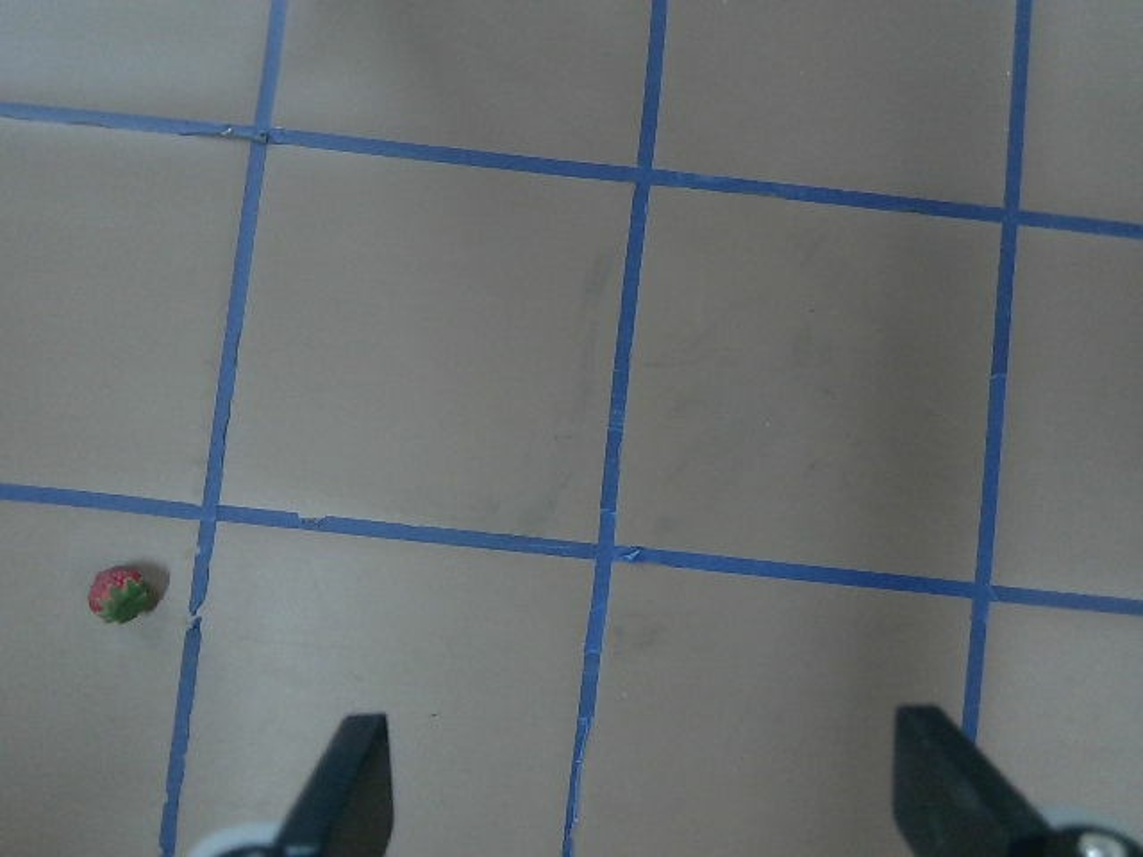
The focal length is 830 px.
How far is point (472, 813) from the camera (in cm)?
50.2
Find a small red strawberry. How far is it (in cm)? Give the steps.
Location: (120, 593)
Edges: (104, 572), (131, 618)
Size in the image = sqrt((131 - 104)^2 + (618 - 572)^2) = 53 px
True size: about 3.1 cm
Depth = focal length * true size / size in the image = 830 * 3.1 / 53 = 48.5 cm
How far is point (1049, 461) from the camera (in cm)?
51.7
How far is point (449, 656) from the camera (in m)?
0.505
